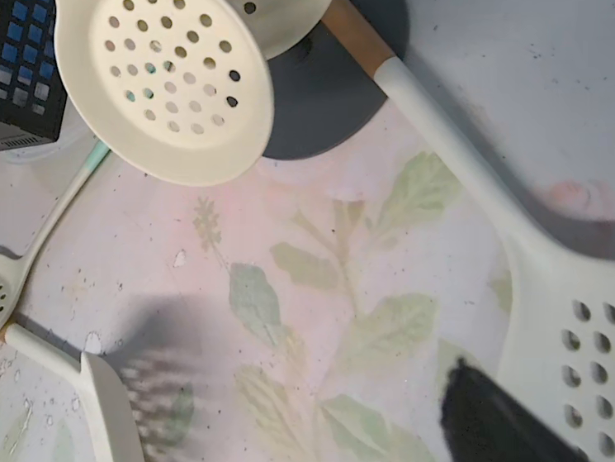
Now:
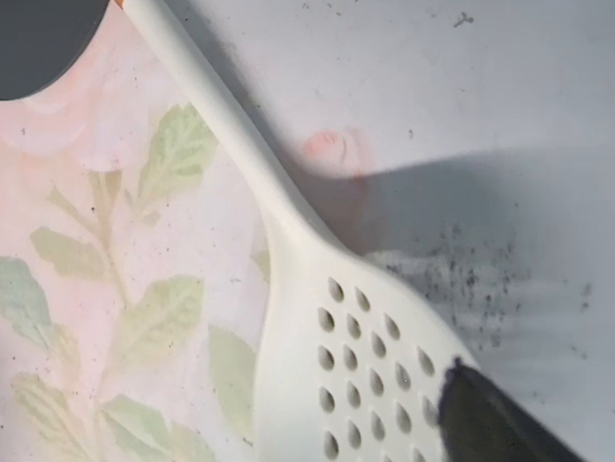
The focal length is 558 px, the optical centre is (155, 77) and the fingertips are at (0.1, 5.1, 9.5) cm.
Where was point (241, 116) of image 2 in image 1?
[484, 163]
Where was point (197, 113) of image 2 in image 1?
[441, 160]
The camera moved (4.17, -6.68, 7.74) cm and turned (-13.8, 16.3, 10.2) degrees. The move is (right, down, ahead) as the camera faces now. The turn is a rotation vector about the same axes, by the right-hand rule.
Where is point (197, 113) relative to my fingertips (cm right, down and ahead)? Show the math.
Same point in image 1: (441, 160)
Lens distortion: small
Corrected for the turn = (441, 160) rotated by (13.8, -16.3, -10.2) degrees = (260, -11)
Parallax in y = -11 - 113 = -124 px
Pixels from centre = -11 - 77 = -88 px
Depth = (focal length · move down - pixels from centre · move ahead) / parallax = (558 · (-6.68) - (-88) · 7.74) / (-124) = (-3727.44 - (-681.12)) / (-124) = -3046.32 / (-124) = 24.6 cm
Right of the camera = (x - centre x) · depth / focal length = (197 - 155) · 24.6 / 558 = 1.9 cm
Down from the camera = (y - centre y) · depth / focal length = (113 - 77) · 24.6 / 558 = 1.6 cm
From the fingertips = (right, down, depth) - fingertips = (1.9, 1.6, 24.6) - (0.1, 5.1, 9.5) = (1.8, -3.5, 15.1) cm
Is that point where the fingertips would close? no
